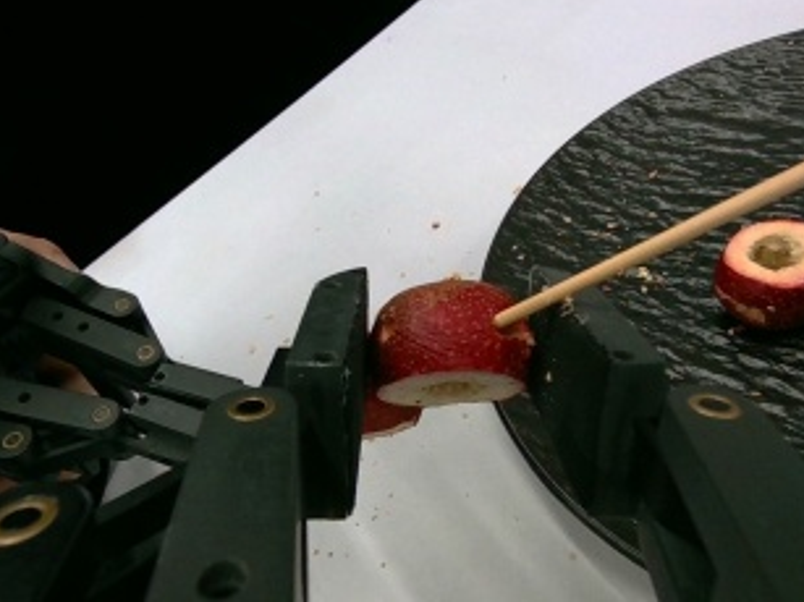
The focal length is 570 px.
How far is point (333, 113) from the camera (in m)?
0.426
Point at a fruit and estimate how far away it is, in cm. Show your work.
Location: (781, 270)
Edge pixels: (781, 221), (781, 328)
Size in pixels = 328 - 221 = 107 px
True size ≈ 3.0 cm
Distance = focal length × true size / size in pixels = 570 × 3.0 / 107 = 16.0 cm
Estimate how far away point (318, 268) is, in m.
0.311
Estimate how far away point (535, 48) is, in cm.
34.4
